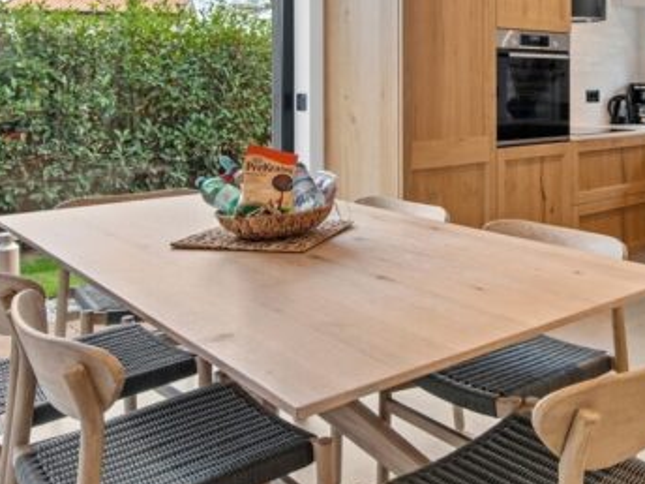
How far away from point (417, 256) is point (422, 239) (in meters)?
0.19

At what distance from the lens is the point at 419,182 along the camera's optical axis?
3.58 meters

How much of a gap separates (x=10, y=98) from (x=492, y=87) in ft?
6.91

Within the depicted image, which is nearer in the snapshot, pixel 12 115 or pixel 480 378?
pixel 480 378

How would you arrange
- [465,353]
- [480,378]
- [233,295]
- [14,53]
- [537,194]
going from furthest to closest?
[537,194]
[14,53]
[480,378]
[233,295]
[465,353]

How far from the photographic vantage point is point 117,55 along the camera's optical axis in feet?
11.5

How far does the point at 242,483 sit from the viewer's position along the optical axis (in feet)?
4.88

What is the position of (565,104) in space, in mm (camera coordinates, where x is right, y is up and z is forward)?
(1363, 773, 4153)

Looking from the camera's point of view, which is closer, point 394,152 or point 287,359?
point 287,359

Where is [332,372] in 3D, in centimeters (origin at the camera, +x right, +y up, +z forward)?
(2, -18, 113)

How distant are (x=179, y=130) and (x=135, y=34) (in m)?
0.46

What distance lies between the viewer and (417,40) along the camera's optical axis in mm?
3464

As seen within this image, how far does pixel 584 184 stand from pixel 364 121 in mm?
1444

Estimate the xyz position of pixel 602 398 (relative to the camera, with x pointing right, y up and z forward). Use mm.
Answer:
(368, -208, 990)

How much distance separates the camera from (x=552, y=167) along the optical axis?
4081mm

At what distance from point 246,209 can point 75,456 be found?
655mm

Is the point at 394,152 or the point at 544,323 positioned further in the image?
the point at 394,152

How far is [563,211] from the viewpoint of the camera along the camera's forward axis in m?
4.15

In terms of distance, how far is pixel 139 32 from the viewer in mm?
3535

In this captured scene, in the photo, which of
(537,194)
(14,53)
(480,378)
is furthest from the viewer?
(537,194)

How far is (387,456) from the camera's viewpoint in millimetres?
1577

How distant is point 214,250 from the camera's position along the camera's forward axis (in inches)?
76.9

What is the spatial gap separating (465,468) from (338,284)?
0.44 m
